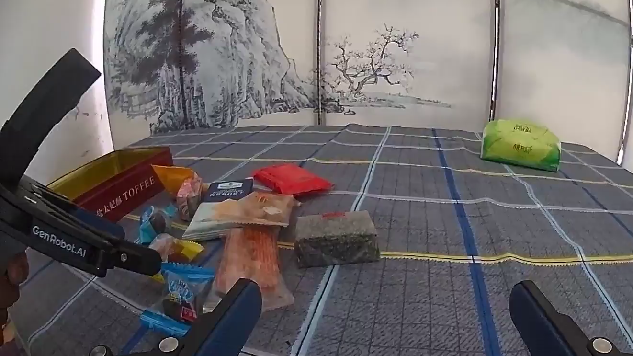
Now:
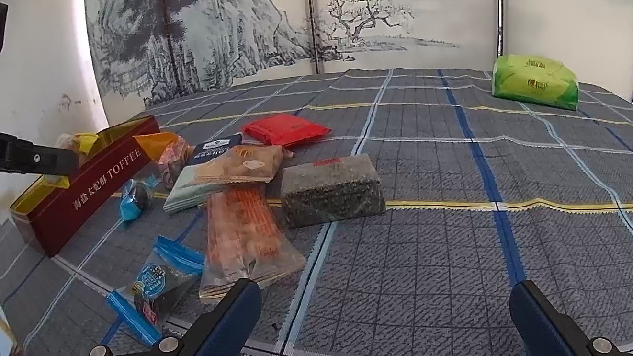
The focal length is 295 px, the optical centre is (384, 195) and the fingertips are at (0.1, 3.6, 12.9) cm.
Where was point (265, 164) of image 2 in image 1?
[281, 211]
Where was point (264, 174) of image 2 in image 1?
[281, 220]
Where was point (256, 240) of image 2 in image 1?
[259, 275]
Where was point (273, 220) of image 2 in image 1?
[277, 260]
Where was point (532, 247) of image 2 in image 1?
[500, 292]
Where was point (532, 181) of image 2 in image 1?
[505, 238]
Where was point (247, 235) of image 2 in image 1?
[252, 269]
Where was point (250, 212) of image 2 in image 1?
[259, 251]
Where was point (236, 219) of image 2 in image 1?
[247, 254]
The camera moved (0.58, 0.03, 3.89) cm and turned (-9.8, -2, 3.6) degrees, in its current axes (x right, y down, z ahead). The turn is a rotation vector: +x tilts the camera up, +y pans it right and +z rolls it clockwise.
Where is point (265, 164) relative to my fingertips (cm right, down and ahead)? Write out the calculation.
Match in image 1: (281, 211)
Lens distortion: too large to triangulate
Depth by eye ≈ 18.3 cm
Right of the camera ≈ -7.9 cm
Down from the camera ≈ -2.0 cm
Offset = (right, down, depth) - fingertips = (-7.9, -2.0, 18.3) - (0.1, 3.6, 12.9) = (-8.0, -5.6, 5.4) cm
Between the fingers? no
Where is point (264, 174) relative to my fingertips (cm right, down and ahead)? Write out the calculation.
Match in image 1: (281, 220)
Lens distortion: small
Without the rotation = (281, 220) rotated by (9.8, 2, -3.6) degrees = (293, 175)
Parallax in x = 293 - 264 = 29 px
Pixels from centre = 293 - 384 = -91 px
Depth = (focal length × move right - pixels from centre × move ahead) / parallax = (295 × 0.58 - (-91) × 3.89) / 29 = (171.1 - (-353.99)) / 29 = 525.09 / 29 = 18.1 cm
Right of the camera ≈ -7.8 cm
Down from the camera ≈ -1.3 cm
Offset = (right, down, depth) - fingertips = (-7.8, -1.3, 18.1) - (0.1, 3.6, 12.9) = (-7.9, -4.9, 5.2) cm
Between the fingers? no
